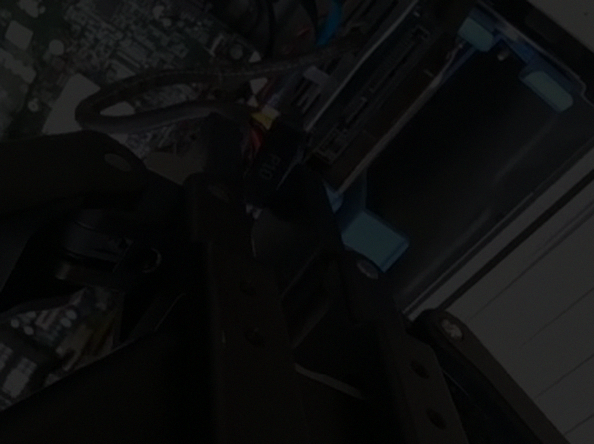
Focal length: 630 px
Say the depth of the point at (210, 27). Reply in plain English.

The depth is 328 millimetres.

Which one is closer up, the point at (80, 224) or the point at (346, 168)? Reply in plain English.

The point at (80, 224) is closer.

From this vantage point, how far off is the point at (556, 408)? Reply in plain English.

Roughly 458 millimetres from the viewpoint.

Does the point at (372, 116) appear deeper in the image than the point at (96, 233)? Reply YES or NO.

YES.

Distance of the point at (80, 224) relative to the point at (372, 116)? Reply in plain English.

Best guess: 129 millimetres.

